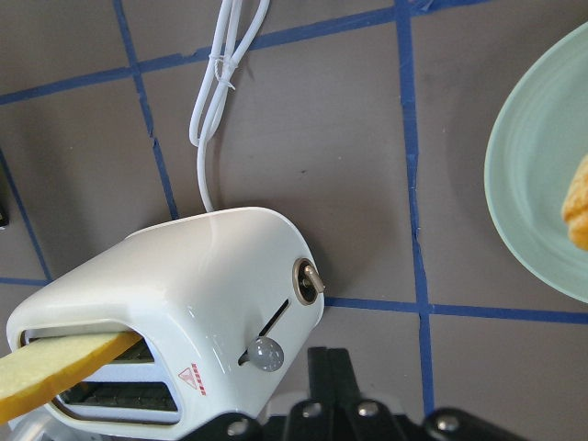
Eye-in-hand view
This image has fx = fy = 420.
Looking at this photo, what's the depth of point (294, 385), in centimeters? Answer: About 46.6 centimeters
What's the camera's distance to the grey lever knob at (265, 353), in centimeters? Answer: About 26.7 centimeters
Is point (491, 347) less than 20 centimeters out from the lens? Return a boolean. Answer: False
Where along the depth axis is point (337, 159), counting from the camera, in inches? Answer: About 13.9 inches
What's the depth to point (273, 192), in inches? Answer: About 15.3 inches
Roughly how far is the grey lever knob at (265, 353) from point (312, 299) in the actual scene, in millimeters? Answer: About 98 millimeters
